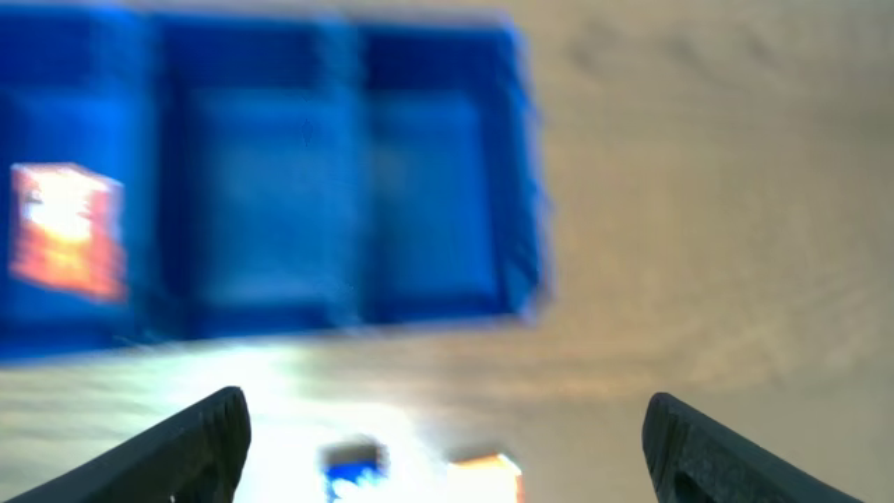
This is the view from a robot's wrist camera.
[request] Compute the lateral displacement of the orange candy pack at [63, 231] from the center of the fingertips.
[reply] left: 214mm
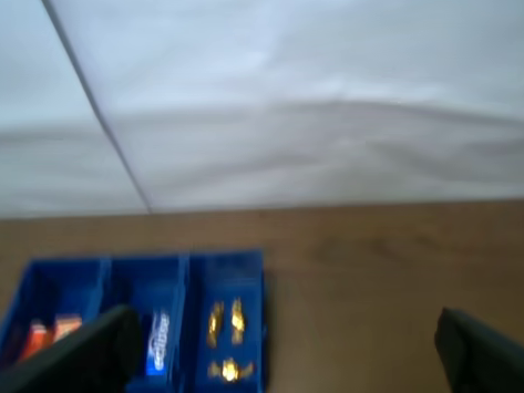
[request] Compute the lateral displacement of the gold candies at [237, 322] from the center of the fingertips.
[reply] left: 78mm
